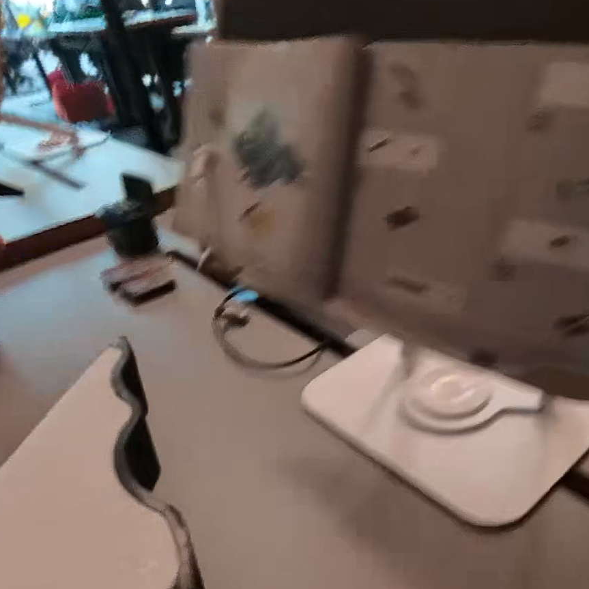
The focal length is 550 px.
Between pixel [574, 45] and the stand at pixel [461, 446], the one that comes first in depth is pixel [574, 45].
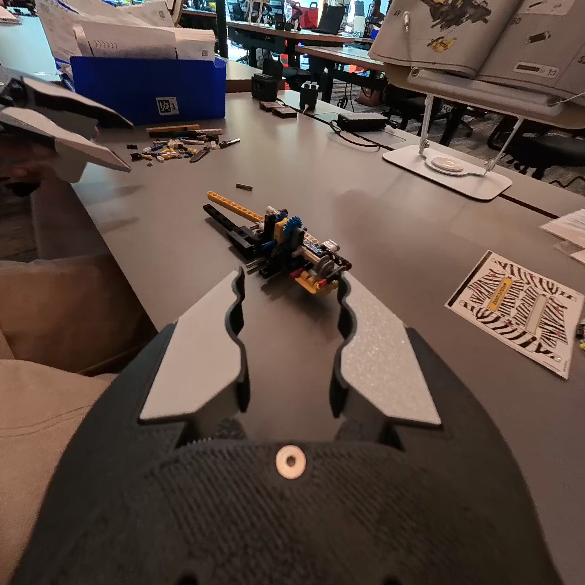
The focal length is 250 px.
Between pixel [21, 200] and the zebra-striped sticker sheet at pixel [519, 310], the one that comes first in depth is the zebra-striped sticker sheet at pixel [519, 310].
